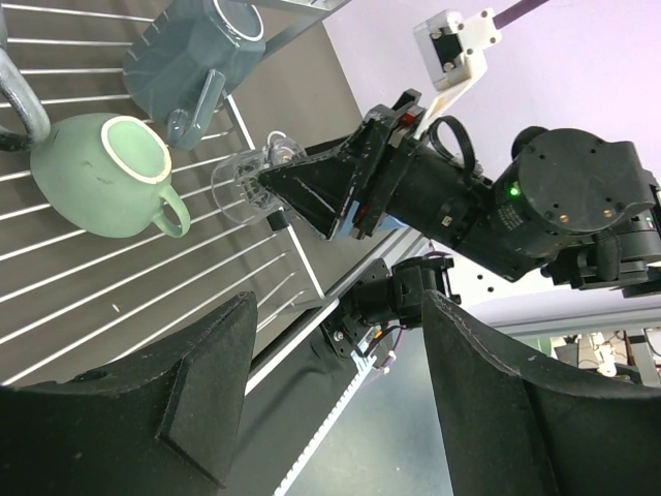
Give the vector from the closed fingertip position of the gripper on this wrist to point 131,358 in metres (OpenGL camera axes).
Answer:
(-0.046, -0.005, 0.062)

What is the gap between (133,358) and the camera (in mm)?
87

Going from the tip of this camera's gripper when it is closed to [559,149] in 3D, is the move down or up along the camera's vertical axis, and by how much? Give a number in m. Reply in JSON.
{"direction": "up", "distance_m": 0.069}

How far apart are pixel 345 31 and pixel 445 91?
1.962 feet

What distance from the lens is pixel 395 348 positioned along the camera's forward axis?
0.640 metres

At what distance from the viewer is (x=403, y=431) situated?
24.30 inches

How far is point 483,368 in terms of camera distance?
0.277 feet

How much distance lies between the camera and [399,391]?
63.6 centimetres

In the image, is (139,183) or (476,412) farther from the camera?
(139,183)

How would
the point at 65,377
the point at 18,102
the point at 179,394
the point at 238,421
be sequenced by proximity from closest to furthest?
the point at 179,394 < the point at 238,421 < the point at 18,102 < the point at 65,377

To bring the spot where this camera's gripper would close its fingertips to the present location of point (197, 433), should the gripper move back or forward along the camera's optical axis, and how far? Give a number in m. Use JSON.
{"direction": "back", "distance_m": 0.060}

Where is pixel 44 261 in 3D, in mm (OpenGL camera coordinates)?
(-220, -10, -302)

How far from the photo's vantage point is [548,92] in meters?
0.644

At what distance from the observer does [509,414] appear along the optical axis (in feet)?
0.235

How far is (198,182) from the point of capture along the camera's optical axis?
430 mm

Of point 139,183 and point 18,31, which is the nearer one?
point 139,183

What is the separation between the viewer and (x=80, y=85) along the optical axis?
1.157 feet

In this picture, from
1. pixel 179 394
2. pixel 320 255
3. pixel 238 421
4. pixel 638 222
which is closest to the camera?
pixel 179 394

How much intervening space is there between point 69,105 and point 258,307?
261mm

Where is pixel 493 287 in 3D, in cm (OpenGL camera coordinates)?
(18.7, -4.7, -47.9)

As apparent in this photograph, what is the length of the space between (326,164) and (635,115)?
57.8 cm

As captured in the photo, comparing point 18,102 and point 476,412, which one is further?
point 18,102

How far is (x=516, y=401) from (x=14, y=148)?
301mm

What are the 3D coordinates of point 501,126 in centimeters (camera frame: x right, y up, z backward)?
(28.9, 21.3, -70.0)

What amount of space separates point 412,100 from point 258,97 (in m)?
0.304

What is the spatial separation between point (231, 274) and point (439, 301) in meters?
0.341

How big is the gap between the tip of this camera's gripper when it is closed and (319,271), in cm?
40.6
